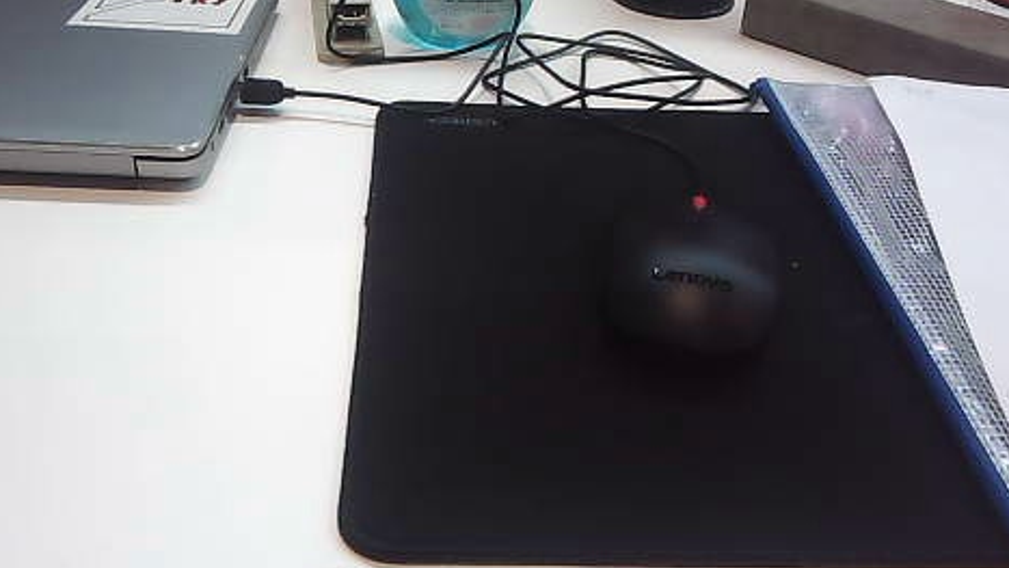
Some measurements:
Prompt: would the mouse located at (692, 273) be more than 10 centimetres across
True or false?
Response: False

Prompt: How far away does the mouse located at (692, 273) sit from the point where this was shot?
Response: Somewhere near 33.6 centimetres.

